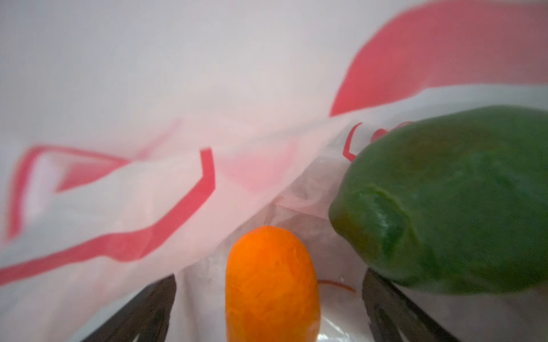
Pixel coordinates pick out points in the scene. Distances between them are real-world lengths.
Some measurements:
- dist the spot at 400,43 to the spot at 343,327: 18 centimetres
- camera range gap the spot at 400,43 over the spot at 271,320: 5 centimetres
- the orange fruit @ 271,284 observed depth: 9 centimetres
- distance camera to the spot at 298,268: 10 centimetres
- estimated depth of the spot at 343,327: 11 centimetres
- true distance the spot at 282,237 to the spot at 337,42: 15 centimetres
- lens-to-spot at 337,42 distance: 15 centimetres
